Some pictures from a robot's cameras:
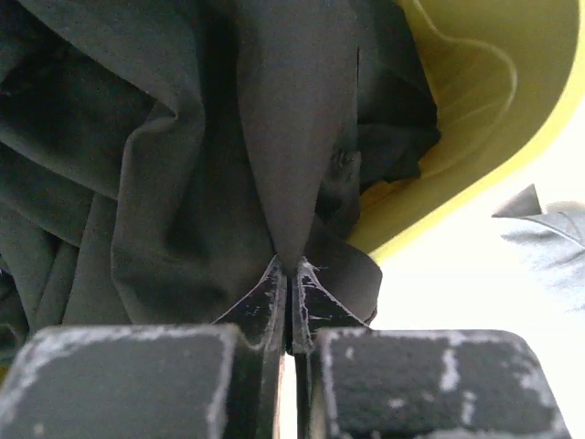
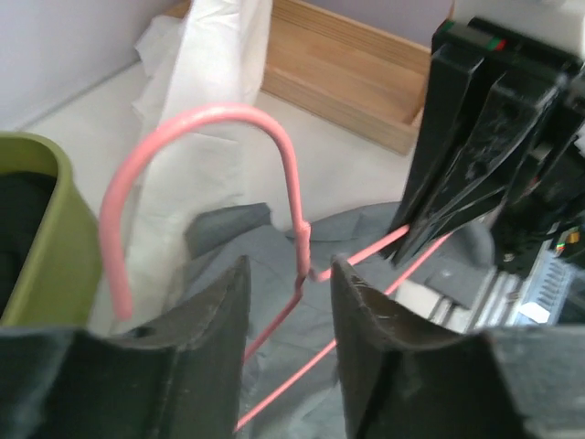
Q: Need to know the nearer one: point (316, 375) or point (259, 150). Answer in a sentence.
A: The closer one is point (316, 375).
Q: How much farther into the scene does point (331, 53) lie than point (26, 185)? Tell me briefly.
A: 0.351 m.
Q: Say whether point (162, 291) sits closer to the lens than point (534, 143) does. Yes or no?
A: no
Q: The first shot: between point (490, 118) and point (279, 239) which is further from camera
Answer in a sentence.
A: It would be point (490, 118).
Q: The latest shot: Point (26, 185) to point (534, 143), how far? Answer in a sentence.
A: I'd say 0.468 m.
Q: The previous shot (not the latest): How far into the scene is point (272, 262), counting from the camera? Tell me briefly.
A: About 0.133 m from the camera.
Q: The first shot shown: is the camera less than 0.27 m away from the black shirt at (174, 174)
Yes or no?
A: yes
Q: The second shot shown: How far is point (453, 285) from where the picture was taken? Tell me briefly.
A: Depth: 0.470 m.
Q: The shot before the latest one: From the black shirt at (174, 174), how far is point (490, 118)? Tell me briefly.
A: About 0.167 m, straight-line.
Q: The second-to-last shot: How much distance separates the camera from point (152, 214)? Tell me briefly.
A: About 0.139 m from the camera.
